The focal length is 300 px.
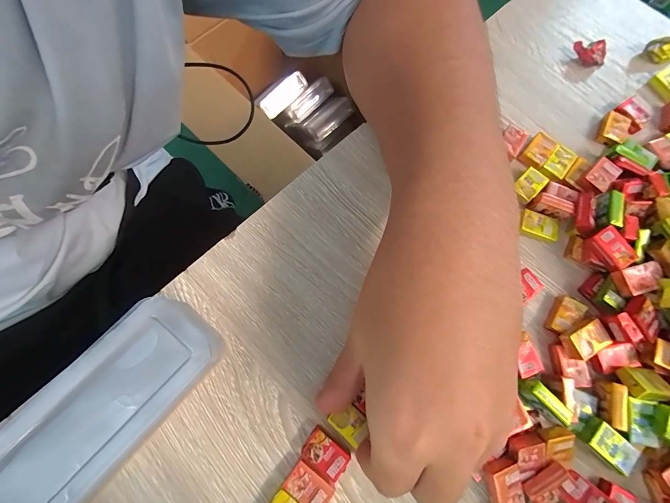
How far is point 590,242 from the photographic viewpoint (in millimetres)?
202

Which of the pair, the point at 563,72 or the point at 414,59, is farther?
the point at 563,72

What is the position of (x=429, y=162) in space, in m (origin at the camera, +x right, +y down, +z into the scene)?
(0.043, -0.040, 0.138)

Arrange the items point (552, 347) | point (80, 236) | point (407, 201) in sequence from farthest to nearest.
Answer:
point (80, 236) > point (552, 347) > point (407, 201)

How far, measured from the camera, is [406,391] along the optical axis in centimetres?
11.5

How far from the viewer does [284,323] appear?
20.1cm

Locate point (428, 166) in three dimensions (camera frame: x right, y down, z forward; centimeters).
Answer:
(4.2, -3.8, 13.7)

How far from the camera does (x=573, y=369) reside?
0.628ft

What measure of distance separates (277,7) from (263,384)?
26.9 cm

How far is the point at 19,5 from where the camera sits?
0.144 metres

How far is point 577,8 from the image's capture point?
0.290m

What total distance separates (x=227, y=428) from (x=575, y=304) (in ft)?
0.777

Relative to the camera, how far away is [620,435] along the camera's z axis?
17.5 cm

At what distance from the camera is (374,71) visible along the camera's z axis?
193 millimetres

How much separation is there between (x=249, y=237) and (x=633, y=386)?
10.09 inches

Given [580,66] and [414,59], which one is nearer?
[414,59]

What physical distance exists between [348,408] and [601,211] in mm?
215

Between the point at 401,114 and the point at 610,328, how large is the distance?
0.185 metres

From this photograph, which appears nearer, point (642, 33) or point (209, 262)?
point (209, 262)

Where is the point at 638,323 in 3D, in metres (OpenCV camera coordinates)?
(0.185, 0.044, 0.185)

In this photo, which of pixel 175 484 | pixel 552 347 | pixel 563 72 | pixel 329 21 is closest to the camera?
pixel 175 484

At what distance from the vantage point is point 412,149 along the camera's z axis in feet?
0.494

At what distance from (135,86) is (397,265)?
0.745 ft
